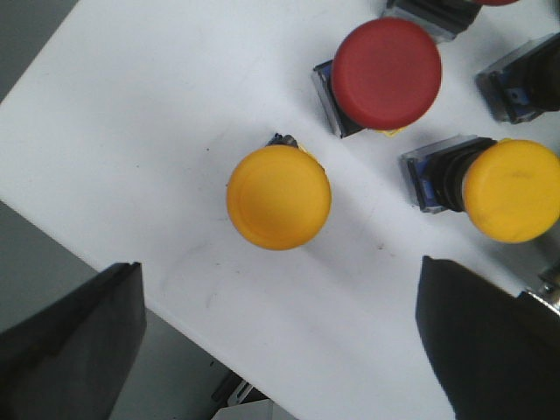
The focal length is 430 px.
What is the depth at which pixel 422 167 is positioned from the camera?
8.12 inches

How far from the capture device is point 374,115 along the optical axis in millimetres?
149

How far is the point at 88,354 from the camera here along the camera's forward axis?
0.08m

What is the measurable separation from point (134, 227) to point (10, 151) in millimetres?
71

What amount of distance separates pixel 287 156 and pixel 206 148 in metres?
0.08

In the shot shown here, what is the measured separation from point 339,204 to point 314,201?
0.261 feet

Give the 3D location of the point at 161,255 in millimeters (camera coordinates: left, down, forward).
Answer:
(63, 35, 229)

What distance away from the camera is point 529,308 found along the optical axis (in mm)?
84

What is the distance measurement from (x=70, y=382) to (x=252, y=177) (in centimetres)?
9.0

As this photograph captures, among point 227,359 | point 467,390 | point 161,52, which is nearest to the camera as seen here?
point 467,390

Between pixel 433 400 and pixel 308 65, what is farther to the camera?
pixel 433 400

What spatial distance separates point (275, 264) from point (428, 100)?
12.2cm

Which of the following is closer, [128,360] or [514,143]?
[128,360]

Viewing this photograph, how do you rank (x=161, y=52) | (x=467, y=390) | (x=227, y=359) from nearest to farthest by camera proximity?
(x=467, y=390) < (x=161, y=52) < (x=227, y=359)

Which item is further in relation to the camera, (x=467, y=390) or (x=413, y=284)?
(x=413, y=284)

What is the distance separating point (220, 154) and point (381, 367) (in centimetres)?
15.0

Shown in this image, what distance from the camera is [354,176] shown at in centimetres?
22.8

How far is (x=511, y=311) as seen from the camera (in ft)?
0.27

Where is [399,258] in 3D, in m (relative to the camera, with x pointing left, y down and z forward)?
(-0.065, 0.037, 0.236)

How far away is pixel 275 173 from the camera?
15.1 centimetres

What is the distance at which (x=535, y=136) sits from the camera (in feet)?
0.75

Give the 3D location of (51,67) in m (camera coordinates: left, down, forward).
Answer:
(0.113, -0.060, 0.213)

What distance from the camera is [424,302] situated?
0.367 ft
